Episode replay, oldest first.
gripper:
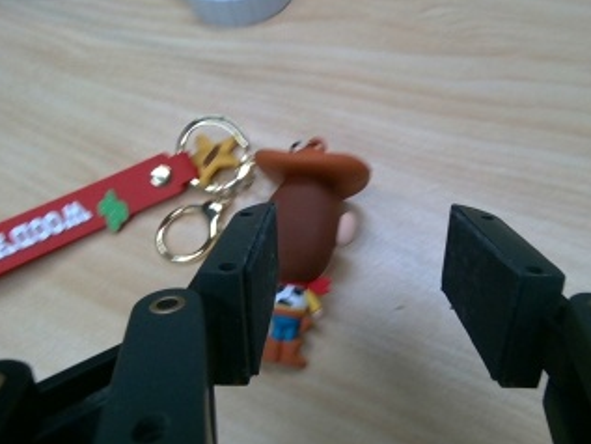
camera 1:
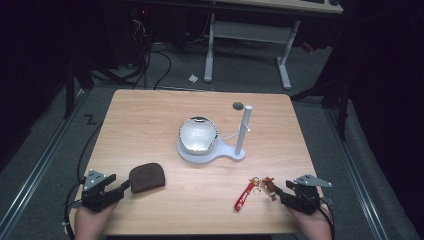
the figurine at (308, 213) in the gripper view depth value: 5.1 in
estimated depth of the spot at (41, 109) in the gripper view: 7.9 in
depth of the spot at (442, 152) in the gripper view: 6.4 in
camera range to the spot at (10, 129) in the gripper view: 7.8 in
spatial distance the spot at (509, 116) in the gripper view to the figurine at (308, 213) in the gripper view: 4.2 in
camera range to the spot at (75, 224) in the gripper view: 6.2 in
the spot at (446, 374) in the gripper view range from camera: 4.9 in
